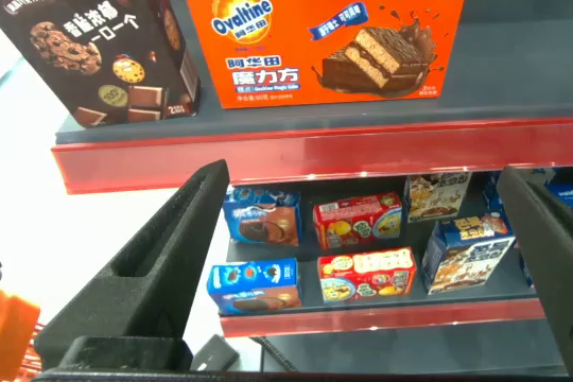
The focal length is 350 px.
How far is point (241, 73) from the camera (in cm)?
18.0
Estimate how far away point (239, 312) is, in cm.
47.6
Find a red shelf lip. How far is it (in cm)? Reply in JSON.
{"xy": [341, 153], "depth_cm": 20.1}
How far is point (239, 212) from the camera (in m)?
0.498
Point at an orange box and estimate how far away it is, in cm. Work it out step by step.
Location: (298, 52)
Edges: (205, 54), (449, 54)
Size in the image = 449 - 205 = 244 px
Real size: about 12.3 cm
Distance from the camera = focal length * real size / size in the image = 350 * 12.3 / 244 = 17.6 cm
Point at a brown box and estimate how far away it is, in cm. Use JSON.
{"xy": [103, 47], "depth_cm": 16.1}
